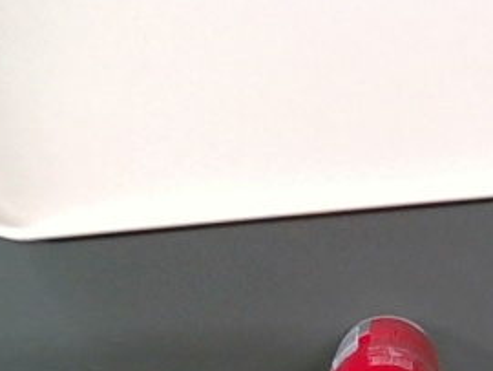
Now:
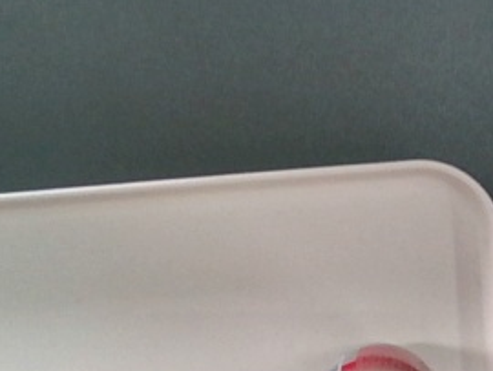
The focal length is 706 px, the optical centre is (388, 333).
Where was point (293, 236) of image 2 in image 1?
out of view
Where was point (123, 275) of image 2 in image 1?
out of view
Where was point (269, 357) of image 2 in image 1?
out of view
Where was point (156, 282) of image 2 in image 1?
out of view
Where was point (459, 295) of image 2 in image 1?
out of view
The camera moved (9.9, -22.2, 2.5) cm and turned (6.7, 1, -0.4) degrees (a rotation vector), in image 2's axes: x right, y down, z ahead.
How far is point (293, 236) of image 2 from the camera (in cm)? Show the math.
In image 1: out of view, so can't triangulate
Depth by eye ≈ 28.8 cm
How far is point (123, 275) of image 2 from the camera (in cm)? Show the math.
In image 1: out of view, so can't triangulate
Depth by eye ≈ 28.9 cm
